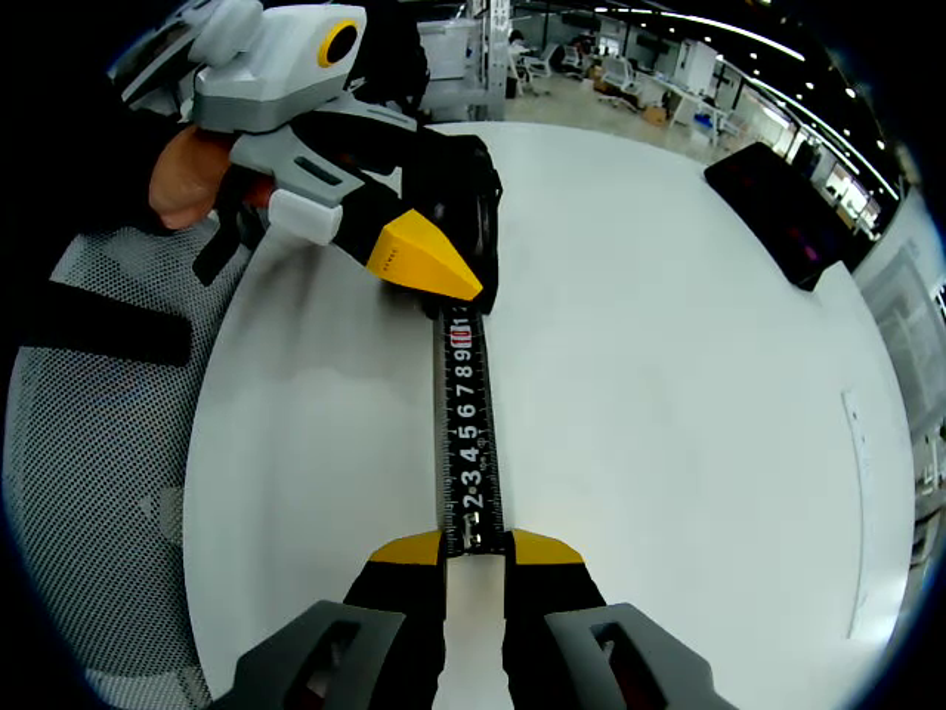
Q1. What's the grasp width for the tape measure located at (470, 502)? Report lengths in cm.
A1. 2.3cm.

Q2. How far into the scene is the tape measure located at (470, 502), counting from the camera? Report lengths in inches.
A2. 4.3in.

